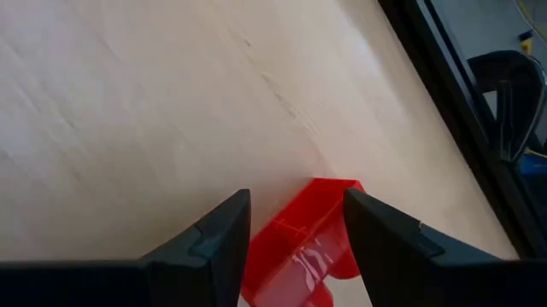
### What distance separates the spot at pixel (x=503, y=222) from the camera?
0.217 metres.

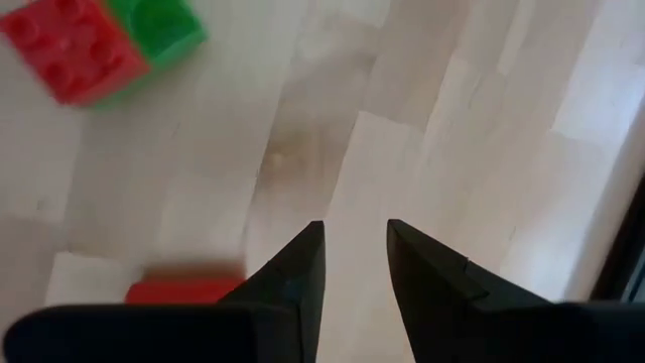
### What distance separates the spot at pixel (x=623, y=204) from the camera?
0.259 metres.

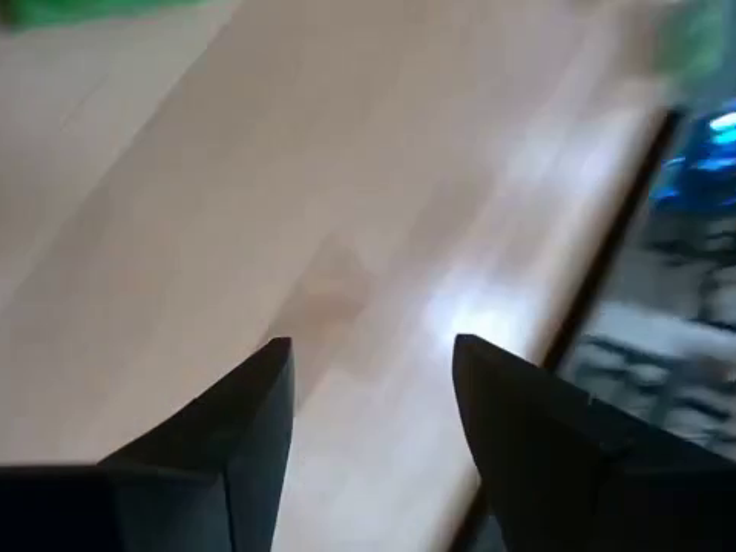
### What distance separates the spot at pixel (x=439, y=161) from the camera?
0.278 metres.

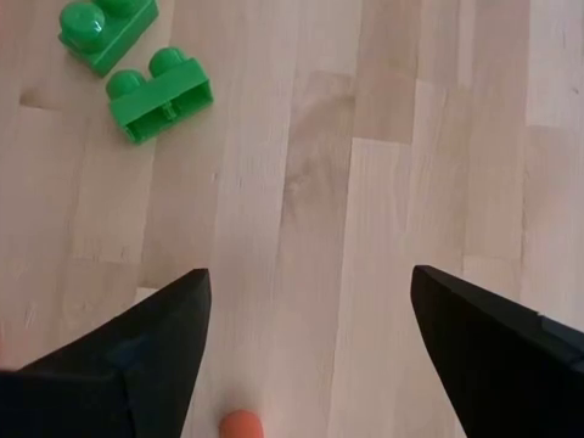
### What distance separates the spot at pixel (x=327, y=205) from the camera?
0.288 metres.

